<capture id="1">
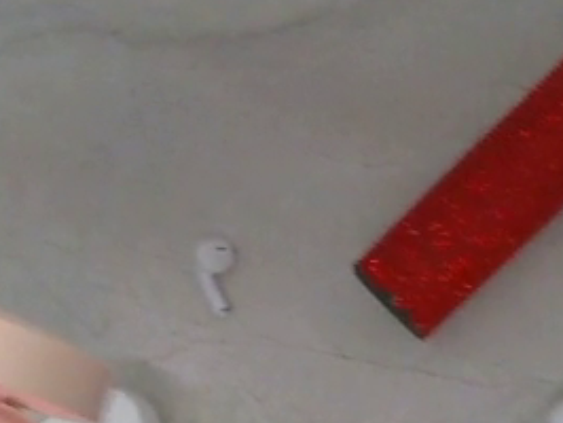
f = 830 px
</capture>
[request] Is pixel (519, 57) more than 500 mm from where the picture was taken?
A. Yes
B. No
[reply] B.
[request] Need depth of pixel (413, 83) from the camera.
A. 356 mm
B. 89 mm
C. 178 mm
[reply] A.
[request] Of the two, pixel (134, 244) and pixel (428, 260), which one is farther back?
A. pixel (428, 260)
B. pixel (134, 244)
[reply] B.
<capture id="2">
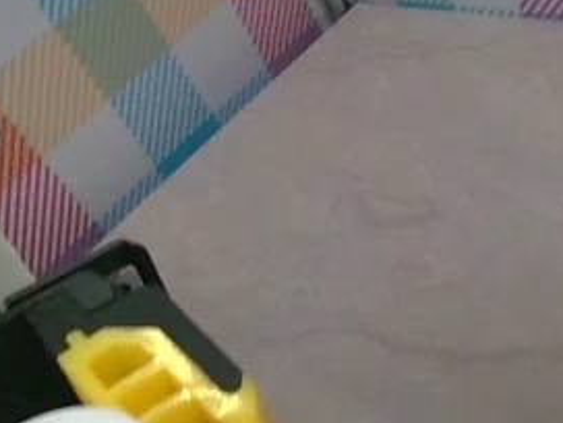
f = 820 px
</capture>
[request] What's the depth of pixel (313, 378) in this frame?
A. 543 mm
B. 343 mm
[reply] A.
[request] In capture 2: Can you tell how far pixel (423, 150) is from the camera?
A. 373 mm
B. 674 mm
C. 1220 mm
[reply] B.
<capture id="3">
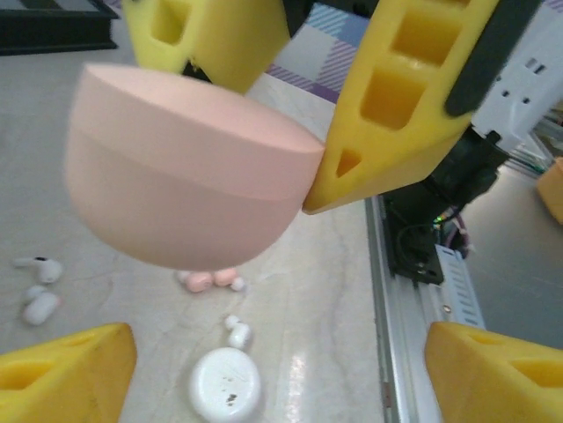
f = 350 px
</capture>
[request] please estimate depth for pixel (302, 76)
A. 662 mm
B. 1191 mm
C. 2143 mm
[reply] A.
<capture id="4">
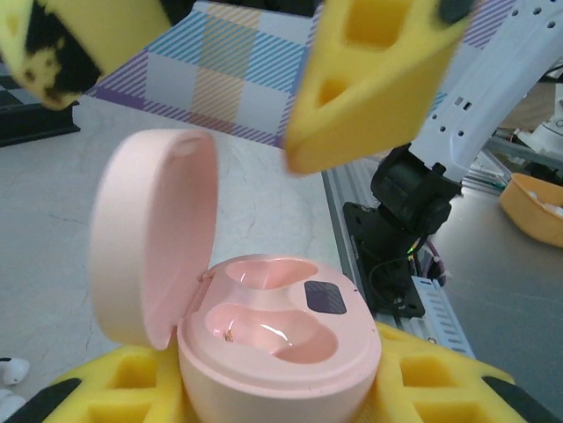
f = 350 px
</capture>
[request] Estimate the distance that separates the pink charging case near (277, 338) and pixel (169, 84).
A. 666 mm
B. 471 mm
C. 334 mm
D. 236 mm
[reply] A.
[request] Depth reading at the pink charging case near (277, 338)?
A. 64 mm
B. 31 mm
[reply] A.
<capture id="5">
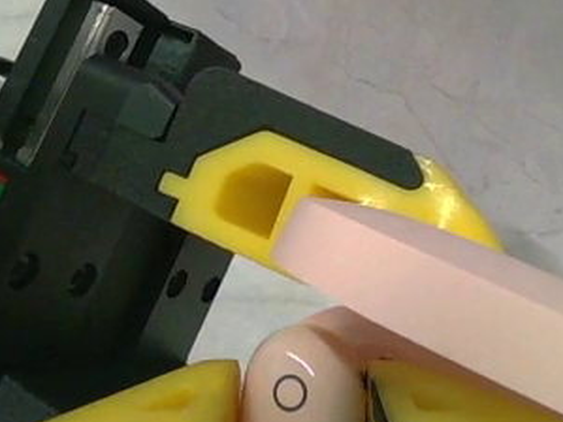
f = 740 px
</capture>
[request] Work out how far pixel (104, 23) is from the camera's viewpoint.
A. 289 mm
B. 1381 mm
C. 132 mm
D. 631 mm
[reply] C.
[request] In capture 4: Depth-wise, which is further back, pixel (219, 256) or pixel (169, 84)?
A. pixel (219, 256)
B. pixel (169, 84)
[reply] B.
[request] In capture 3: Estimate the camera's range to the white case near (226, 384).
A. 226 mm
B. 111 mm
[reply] A.
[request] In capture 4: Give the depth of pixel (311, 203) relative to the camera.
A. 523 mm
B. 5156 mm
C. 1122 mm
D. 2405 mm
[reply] A.
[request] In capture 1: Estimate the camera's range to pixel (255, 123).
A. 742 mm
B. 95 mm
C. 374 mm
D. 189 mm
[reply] C.
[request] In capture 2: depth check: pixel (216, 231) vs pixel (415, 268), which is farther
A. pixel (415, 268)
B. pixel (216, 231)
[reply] B.
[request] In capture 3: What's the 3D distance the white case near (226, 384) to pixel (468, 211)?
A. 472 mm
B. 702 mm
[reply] A.
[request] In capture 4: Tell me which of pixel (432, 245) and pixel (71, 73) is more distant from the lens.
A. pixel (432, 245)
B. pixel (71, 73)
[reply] A.
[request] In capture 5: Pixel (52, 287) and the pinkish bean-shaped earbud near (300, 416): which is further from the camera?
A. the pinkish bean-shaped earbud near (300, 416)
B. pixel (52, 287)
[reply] B.
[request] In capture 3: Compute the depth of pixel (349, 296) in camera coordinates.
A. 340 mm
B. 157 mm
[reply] A.
